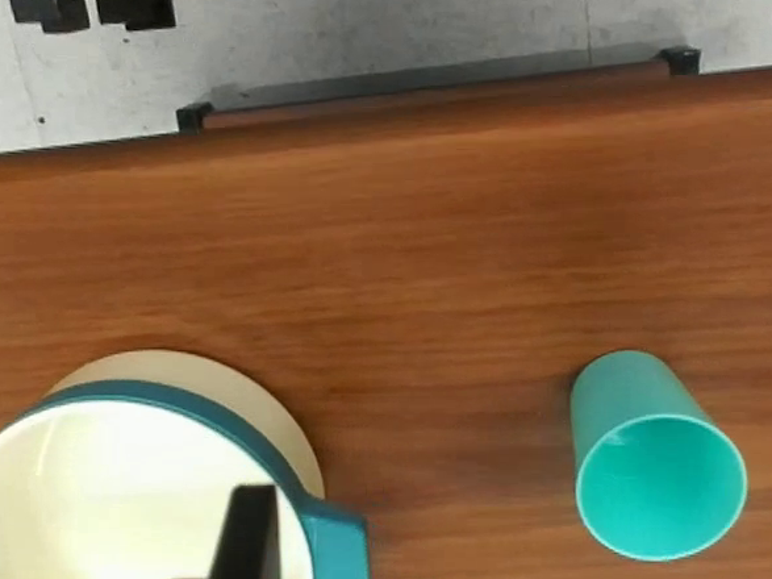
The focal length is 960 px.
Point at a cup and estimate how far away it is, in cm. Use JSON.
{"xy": [662, 469], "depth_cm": 31.0}
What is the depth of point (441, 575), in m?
0.388
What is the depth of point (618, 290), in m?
0.334
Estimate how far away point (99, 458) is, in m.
0.371
